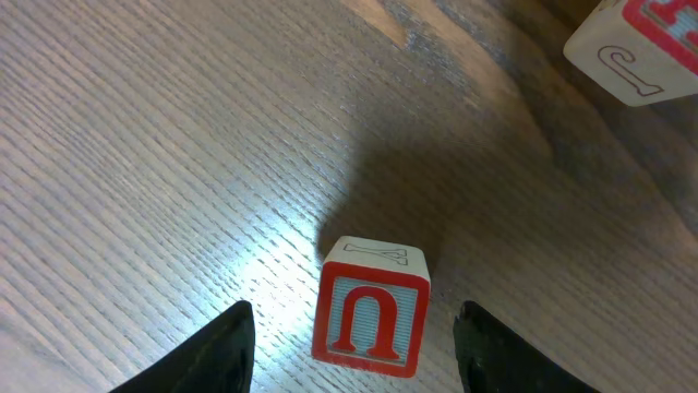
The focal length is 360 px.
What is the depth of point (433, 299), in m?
0.125
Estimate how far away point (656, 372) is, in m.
0.118
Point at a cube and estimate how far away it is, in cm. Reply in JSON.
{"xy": [374, 277], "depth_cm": 9.5}
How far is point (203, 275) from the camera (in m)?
0.136
